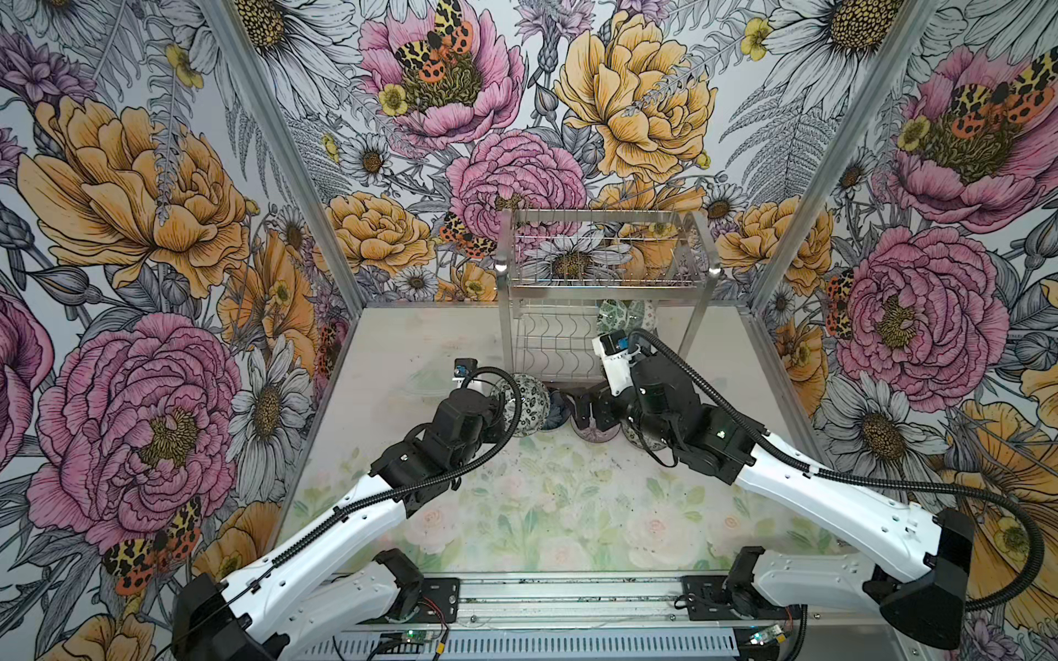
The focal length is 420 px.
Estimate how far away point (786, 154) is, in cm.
94.0
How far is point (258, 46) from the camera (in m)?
0.76
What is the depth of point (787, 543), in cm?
82.8
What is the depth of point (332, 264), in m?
1.10
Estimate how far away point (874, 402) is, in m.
0.85
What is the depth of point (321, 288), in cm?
106.7
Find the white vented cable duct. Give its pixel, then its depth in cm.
(694, 644), 71.9 cm
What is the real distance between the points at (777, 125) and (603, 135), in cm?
37.0
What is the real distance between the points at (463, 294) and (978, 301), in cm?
109.2
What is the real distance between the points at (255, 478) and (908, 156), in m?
1.38
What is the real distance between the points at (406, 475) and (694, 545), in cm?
60.1
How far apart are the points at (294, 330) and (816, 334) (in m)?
1.23
